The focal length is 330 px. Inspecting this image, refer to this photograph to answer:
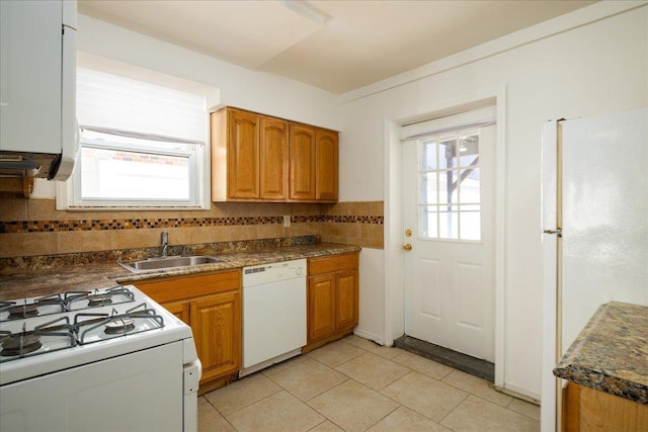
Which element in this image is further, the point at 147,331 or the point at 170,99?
the point at 170,99

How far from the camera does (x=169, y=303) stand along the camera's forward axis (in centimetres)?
211

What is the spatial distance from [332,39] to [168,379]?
2332mm

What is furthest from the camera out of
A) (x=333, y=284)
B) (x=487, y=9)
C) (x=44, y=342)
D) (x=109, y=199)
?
(x=333, y=284)

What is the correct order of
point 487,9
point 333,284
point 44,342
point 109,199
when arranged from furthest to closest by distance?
point 333,284
point 109,199
point 487,9
point 44,342

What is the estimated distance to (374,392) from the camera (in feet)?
7.75

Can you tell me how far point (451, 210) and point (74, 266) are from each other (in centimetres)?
290

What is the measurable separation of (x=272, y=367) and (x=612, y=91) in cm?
298

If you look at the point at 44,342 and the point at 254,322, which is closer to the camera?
the point at 44,342

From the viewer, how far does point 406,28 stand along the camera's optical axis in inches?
89.9

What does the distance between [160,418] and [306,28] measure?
219 centimetres

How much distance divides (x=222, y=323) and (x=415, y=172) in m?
2.13

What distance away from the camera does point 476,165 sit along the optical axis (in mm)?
2785

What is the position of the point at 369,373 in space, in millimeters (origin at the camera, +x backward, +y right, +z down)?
(-2619, 353, 1237)

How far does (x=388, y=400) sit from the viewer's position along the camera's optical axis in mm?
2264

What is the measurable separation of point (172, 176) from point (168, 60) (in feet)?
2.98

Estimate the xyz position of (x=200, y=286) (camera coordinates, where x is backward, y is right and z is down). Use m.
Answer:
(-2.26, -0.83, 0.48)

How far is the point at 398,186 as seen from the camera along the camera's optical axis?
324cm

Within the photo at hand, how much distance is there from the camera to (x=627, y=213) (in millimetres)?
1295

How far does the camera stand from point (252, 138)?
2.91 m

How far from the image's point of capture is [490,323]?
106 inches

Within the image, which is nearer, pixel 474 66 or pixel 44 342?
pixel 44 342

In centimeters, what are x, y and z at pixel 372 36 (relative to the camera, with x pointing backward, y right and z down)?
(-240, 34, -128)
